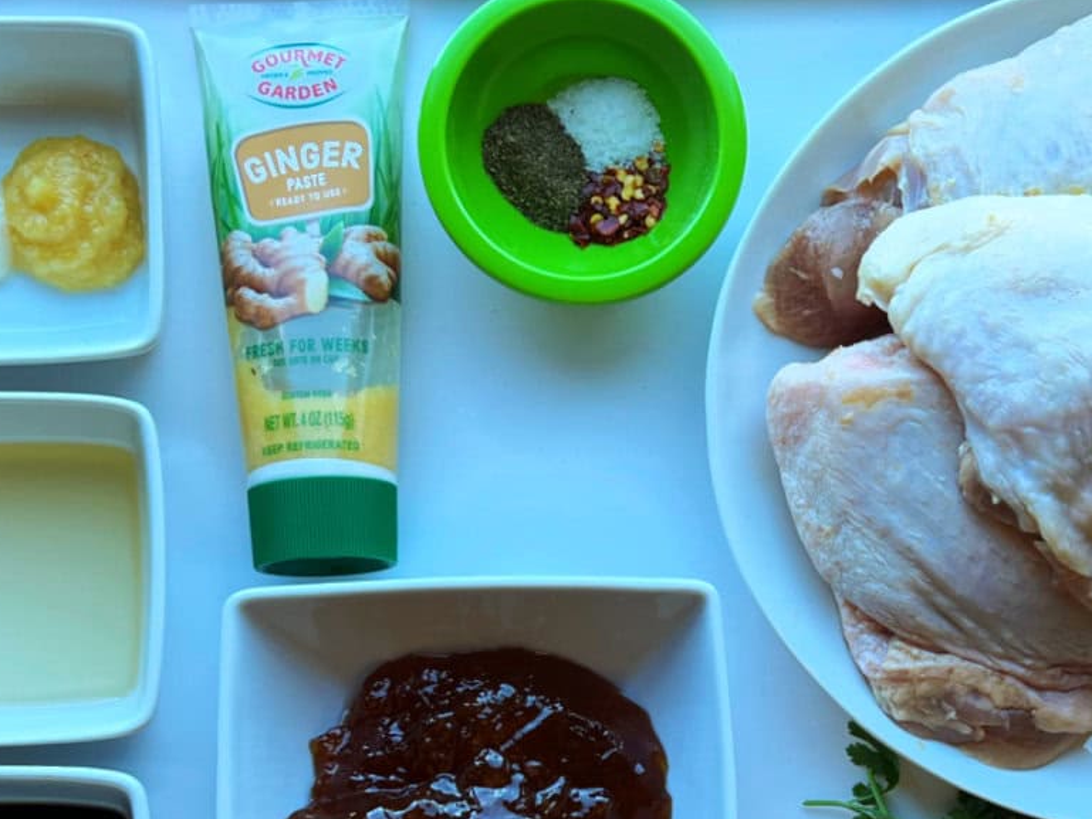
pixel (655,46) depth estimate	667mm
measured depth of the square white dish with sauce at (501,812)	650mm
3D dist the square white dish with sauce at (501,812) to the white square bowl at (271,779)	67mm
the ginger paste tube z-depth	658mm
